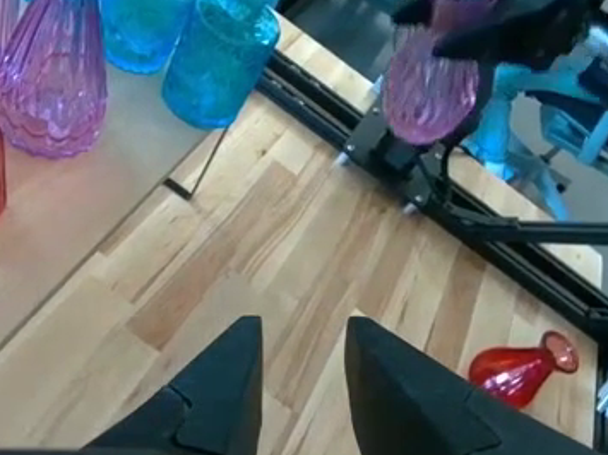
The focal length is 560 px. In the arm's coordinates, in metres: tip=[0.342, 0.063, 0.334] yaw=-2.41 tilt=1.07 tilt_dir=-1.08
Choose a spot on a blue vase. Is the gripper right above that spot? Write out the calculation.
Blue vase: at (232, 33)
Going straight down, the gripper lands: below the picture
Offset right in the picture: about 0.013 m
Offset up in the picture: about 0.292 m
Picture right, in the arm's axes = (cos(yaw), sin(yaw)) = (cos(-2.41), sin(-2.41)) = (-0.744, -0.668)
Picture up, in the arm's axes = (-sin(yaw), cos(yaw)) = (0.668, -0.744)
Move = offset right * picture right + offset up * picture up = 0.013 * (-0.744, -0.668) + 0.292 * (0.668, -0.744) = (0.185, -0.226) m
Goal = tip + move = (0.342, 0.063) + (0.185, -0.226) = (0.527, -0.163) m
Distance to move = sqrt(0.185^2 + (-0.226)^2) = 0.292 m
Lined up (within 0.02 m)? 0.292 >= 0.02, so no
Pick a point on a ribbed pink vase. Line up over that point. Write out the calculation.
Ribbed pink vase: at (430, 84)
Going straight down, the gripper lands: below the picture
Offset right in the picture: about 0.128 m
Offset up in the picture: about 0.235 m
Picture right, in the arm's axes = (cos(yaw), sin(yaw)) = (cos(-2.41), sin(-2.41)) = (-0.744, -0.668)
Picture up, in the arm's axes = (-sin(yaw), cos(yaw)) = (0.668, -0.744)
Move = offset right * picture right + offset up * picture up = 0.128 * (-0.744, -0.668) + 0.235 * (0.668, -0.744) = (0.062, -0.260) m
Goal = tip + move = (0.342, 0.063) + (0.062, -0.260) = (0.404, -0.197) m
Distance to move = sqrt(0.062^2 + (-0.260)^2) = 0.267 m
Lined up before the move (within 0.02 m)? 0.267 >= 0.02, so no
